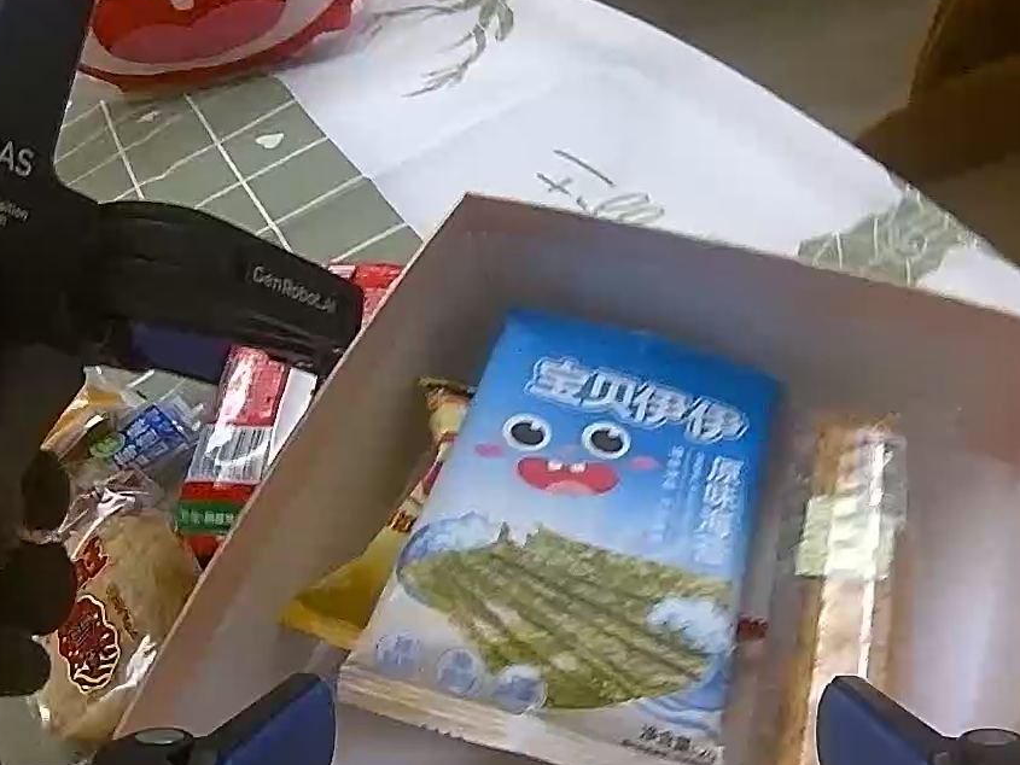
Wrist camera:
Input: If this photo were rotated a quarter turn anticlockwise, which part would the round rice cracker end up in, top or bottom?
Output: bottom
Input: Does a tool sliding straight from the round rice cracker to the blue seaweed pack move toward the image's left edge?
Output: no
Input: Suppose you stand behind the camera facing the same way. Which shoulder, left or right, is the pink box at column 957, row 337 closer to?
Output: right
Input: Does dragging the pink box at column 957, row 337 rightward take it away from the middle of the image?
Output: yes
